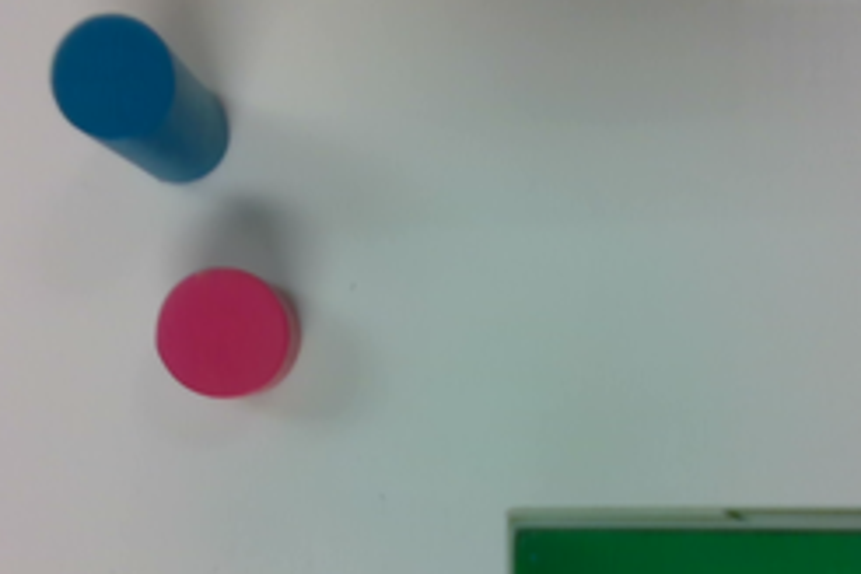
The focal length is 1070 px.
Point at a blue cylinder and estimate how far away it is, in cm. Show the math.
Position in the image: (124, 89)
Opposite edges: (102, 141), (178, 64)
Size in the image = sqrt((178 - 102)**2 + (141 - 64)**2) = 108 px
Physical size ~ 2.5 cm
Distance = focal length * physical size / size in the image = 1070 * 2.5 / 108 = 24.8 cm
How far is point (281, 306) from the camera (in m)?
0.286
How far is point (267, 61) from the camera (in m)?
0.307
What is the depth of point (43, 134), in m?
0.306
